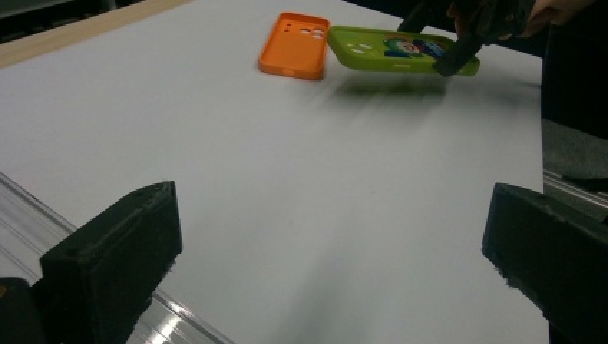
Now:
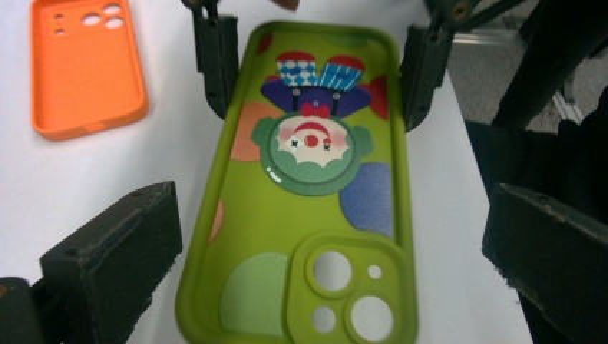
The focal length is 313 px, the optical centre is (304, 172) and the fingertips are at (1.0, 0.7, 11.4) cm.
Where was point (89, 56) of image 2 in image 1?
[297, 45]
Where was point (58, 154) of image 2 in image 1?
[263, 77]
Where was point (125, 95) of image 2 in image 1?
[311, 64]
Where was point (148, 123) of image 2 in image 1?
[317, 83]
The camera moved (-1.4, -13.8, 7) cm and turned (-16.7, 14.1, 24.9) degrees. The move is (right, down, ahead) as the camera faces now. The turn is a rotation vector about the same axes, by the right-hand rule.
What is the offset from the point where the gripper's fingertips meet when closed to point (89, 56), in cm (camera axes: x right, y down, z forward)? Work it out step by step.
Same point in image 1: (297, 45)
Lens distortion: small
Corrected for the turn = (297, 45) rotated by (16.7, -14.1, -24.9) degrees = (120, -51)
Parallax in y = -51 − 56 = -107 px
Pixels from centre = -51 − 172 = -223 px
Depth = (focal length × move down − pixels from centre × move ahead) ÷ parallax = (313 × (-13.8) − (-223) × 7) ÷ (-107) = (-4319.4 − (-1561)) ÷ (-107) = -2758.4 ÷ (-107) = 25.8 cm
Right of the camera ≈ -17.9 cm
Down from the camera ≈ -9.7 cm
Offset = (right, down, depth) − fingertips = (-17.9, -9.7, 25.8) − (1.0, 0.7, 11.4) = (-18.9, -10.4, 14.4) cm
Would closing now pinch that exact spot? no
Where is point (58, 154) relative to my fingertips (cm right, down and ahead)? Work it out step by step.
Same point in image 1: (263, 77)
Lens distortion: small
Corrected for the turn = (263, 77) rotated by (16.7, -14.1, -24.9) degrees = (101, 6)
Parallax in y = 6 − 154 = -148 px
Pixels from centre = 6 − 172 = -166 px
Depth = (focal length × move down − pixels from centre × move ahead) ÷ parallax = (313 × (-13.8) − (-166) × 7) ÷ (-148) = (-4319.4 − (-1162)) ÷ (-148) = -3157.4 ÷ (-148) = 21.3 cm
Right of the camera ≈ -17.0 cm
Down from the camera ≈ -1.3 cm
Offset = (right, down, depth) − fingertips = (-17.0, -1.3, 21.3) − (1.0, 0.7, 11.4) = (-18.0, -2.0, 9.9) cm
Would closing now pinch that exact spot? no
